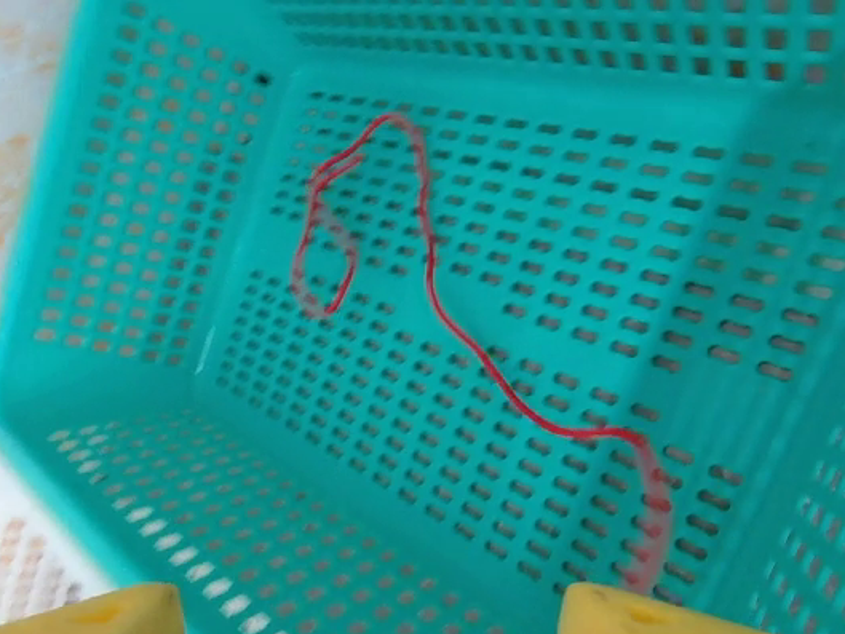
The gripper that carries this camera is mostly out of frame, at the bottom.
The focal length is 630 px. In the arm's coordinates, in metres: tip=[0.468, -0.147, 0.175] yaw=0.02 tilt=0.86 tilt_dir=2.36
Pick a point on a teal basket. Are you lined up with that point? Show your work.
Teal basket: pixel (173, 240)
Where the gripper would land, going straight down: (654, 521)
Gap right in the image ≈ -0.219 m
Gap up in the image ≈ 0.135 m
Image right, in the arm's axes = (cos(yaw), sin(yaw)) = (cos(0.02), sin(0.02)) = (1.000, 0.020)
Image up, in the arm's axes = (-sin(yaw), cos(yaw)) = (-0.020, 1.000)
Move = gap right * image right + gap up * image up = -0.219 * (1.000, 0.020) + 0.135 * (-0.020, 1.000) = (-0.222, 0.131) m
Goal = tip + move = (0.468, -0.147) + (-0.222, 0.131) = (0.246, -0.016) m
Distance to move = sqrt((-0.222)^2 + 0.131^2) = 0.258 m
Lined up (within 0.02 m)? 0.258 >= 0.02, so no
